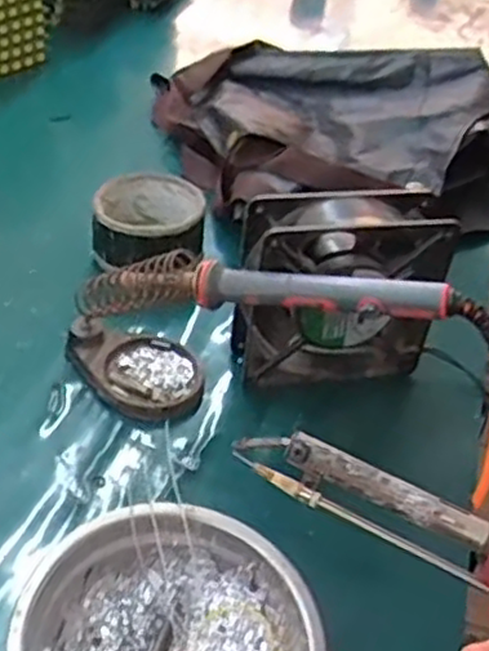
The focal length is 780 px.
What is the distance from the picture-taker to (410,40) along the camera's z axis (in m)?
1.185

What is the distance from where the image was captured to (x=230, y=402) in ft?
1.590

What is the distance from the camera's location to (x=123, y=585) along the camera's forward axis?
0.366 meters

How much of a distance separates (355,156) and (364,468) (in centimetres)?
43.4

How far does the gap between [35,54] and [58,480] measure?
61.9cm

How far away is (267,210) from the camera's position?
17.99 inches

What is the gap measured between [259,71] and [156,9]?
349 mm

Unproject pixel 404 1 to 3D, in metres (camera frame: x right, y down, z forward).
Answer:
(0.221, -0.449, 1.089)

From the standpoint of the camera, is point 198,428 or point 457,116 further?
point 457,116

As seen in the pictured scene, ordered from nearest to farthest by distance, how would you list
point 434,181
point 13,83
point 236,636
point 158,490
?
point 236,636
point 158,490
point 434,181
point 13,83

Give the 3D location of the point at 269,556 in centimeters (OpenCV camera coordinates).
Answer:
(1.1, 10.7, 36.0)

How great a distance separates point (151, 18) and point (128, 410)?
784 mm

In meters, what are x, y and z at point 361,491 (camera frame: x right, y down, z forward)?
(0.047, 0.067, 0.317)

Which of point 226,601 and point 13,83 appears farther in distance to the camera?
point 13,83

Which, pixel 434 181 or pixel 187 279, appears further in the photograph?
pixel 434 181

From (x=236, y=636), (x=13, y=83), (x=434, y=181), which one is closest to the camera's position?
(x=236, y=636)

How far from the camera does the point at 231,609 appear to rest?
1.195 feet

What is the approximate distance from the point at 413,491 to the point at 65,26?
0.819 meters

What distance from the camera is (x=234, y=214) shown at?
0.614m

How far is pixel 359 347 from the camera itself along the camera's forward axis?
0.504 m

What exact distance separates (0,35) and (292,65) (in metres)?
0.318

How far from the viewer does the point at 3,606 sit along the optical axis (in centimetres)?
36.4

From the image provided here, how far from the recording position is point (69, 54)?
94.0cm
